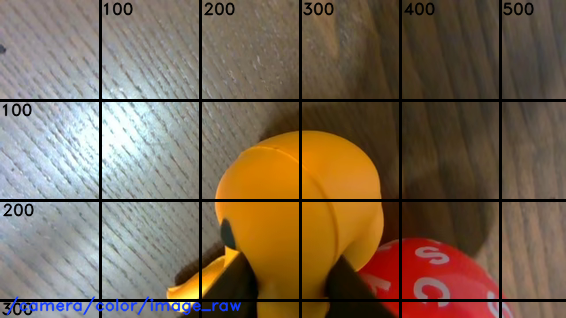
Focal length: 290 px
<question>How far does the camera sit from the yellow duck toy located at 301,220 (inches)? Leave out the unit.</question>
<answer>3.0</answer>
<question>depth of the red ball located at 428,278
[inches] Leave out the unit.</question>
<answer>4.2</answer>
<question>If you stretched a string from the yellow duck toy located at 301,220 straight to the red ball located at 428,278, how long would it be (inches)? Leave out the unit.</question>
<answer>2.5</answer>
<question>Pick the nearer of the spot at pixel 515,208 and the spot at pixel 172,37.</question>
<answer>spot at pixel 172,37</answer>
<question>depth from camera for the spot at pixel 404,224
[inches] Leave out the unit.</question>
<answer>5.8</answer>
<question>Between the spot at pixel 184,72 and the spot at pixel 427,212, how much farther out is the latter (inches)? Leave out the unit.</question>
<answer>1.4</answer>
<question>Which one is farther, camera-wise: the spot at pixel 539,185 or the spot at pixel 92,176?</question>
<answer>spot at pixel 539,185</answer>
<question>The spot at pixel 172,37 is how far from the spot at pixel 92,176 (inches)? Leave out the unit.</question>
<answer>2.6</answer>
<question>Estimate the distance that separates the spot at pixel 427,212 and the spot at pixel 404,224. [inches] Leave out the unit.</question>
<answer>0.5</answer>
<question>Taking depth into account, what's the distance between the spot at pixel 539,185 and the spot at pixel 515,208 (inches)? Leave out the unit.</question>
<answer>0.7</answer>
